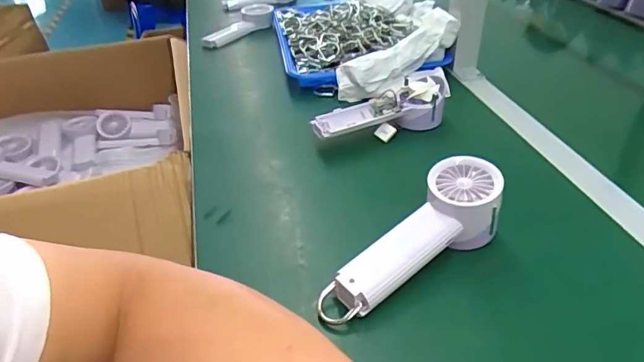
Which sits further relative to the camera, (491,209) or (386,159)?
(386,159)

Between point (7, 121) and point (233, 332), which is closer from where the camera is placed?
point (233, 332)

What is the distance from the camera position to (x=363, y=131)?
0.579 metres

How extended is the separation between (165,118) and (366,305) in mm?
746

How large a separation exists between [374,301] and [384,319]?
0.071ft

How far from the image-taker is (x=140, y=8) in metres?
2.124

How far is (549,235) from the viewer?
44.7 centimetres

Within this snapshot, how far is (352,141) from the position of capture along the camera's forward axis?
1.891 feet

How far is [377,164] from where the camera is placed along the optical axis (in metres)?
0.572

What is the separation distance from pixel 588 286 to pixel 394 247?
0.191 meters

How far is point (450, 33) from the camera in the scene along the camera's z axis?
68.5cm

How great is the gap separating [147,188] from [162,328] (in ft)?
1.053

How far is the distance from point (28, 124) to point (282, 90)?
20.86 inches

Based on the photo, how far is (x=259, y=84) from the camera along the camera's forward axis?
0.794m

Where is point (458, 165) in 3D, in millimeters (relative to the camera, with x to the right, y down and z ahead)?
(126, -14, 430)

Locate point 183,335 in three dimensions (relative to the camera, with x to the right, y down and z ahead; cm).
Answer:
(-8.2, 9.1, 27.7)

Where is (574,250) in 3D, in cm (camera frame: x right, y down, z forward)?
(23.6, 6.5, 43.7)

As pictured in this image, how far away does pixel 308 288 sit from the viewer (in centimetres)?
40.8

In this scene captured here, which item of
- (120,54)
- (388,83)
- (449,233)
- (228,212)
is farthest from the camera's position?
(120,54)

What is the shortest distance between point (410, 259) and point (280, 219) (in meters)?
0.154

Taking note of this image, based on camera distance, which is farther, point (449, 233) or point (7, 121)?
point (7, 121)

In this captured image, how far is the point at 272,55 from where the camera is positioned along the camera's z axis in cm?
83.0

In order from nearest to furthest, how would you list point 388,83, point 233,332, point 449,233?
point 233,332 → point 449,233 → point 388,83
